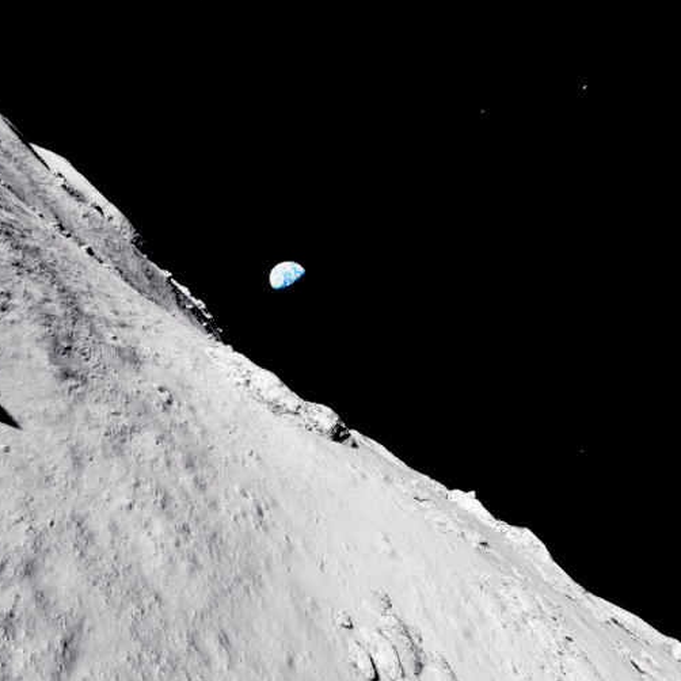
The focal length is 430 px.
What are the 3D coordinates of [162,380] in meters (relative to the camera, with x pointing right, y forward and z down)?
(-9.96, 23.82, 2.32)

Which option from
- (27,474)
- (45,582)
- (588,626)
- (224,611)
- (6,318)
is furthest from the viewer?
(588,626)

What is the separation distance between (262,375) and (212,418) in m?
10.3

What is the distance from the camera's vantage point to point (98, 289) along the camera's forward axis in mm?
32531

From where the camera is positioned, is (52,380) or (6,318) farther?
(6,318)

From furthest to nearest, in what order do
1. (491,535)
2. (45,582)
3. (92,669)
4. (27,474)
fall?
(491,535) → (27,474) → (45,582) → (92,669)

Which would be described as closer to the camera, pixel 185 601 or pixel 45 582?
pixel 45 582

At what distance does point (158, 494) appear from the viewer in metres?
14.1

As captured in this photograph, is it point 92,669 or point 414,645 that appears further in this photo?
point 414,645

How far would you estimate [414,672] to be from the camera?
1466 centimetres

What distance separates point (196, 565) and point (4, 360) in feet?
29.8

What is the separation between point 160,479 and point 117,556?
4726 millimetres

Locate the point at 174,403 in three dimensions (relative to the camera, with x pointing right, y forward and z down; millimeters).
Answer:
(-8604, 22045, 3343)

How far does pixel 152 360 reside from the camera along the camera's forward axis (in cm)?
2587

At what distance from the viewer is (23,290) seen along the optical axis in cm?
1950

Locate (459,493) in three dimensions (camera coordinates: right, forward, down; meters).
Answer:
(12.27, 44.75, 16.00)

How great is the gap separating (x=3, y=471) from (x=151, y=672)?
18.8 ft

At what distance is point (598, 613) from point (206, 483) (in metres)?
31.2

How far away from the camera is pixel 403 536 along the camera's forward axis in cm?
2505

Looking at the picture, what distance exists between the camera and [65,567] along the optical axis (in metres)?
8.98

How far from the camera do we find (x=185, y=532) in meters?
13.4

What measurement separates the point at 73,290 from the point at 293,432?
56.4ft

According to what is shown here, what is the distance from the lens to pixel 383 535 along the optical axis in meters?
23.7
